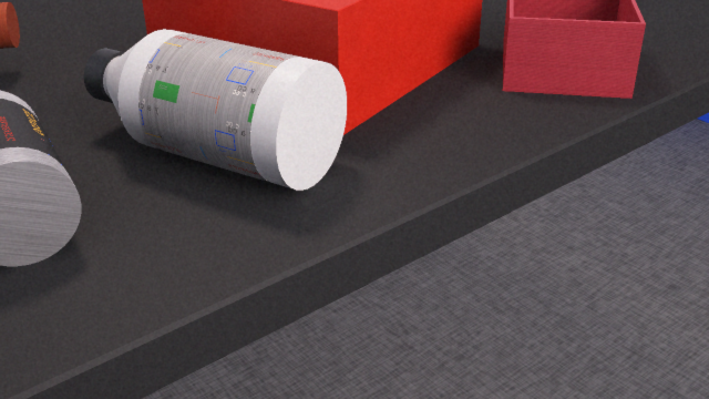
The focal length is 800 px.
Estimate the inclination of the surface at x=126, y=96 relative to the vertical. About 15 deg
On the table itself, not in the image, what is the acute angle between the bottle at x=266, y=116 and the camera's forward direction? About 60 deg
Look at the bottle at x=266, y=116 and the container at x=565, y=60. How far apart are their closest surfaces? About 13.7 cm
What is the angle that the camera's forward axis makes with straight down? About 59 deg
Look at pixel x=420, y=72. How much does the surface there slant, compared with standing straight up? About 0 deg
